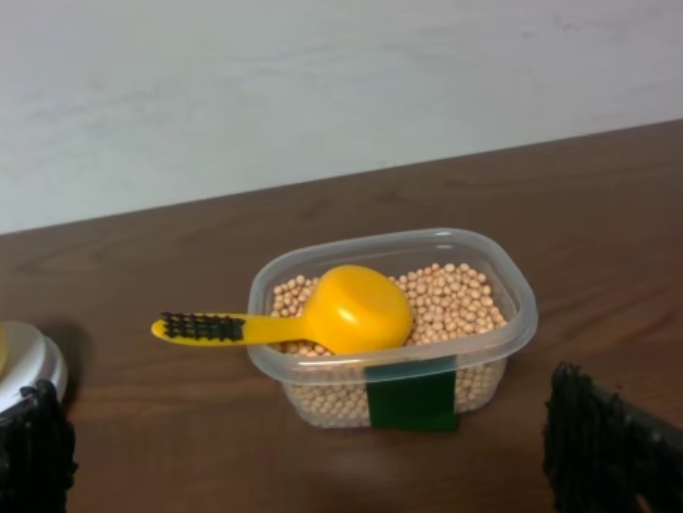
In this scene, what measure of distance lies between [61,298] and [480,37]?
0.52m

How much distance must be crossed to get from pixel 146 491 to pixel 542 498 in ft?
0.70

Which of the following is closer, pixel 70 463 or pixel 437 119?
pixel 70 463

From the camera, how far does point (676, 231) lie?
1.382 feet

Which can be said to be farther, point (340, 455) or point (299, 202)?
point (299, 202)

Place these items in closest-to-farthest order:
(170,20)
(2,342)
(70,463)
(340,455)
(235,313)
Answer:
(70,463) → (340,455) → (2,342) → (235,313) → (170,20)

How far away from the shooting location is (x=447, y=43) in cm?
54.4

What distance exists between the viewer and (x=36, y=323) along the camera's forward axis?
0.42 m

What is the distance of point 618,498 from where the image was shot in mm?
85

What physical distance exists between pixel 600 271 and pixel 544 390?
0.14 m

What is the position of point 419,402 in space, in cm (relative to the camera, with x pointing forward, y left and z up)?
(26.3, -4.1, -7.8)

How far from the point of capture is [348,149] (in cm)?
59.4

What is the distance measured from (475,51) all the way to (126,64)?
0.39 meters

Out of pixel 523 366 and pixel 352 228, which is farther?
pixel 352 228

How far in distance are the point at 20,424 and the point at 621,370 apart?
0.32m

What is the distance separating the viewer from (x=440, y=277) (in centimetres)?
32.1

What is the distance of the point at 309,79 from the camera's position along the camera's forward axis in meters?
0.55

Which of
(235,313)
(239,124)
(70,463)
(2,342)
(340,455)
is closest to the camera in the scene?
(70,463)

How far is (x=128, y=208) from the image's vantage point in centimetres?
59.9

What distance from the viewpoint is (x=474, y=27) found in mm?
539

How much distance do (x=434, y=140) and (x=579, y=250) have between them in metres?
0.24

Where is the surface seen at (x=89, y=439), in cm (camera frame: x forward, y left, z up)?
(30.3, 16.7, -12.1)

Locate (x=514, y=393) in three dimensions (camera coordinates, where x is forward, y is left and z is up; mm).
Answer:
(301, -104, -83)
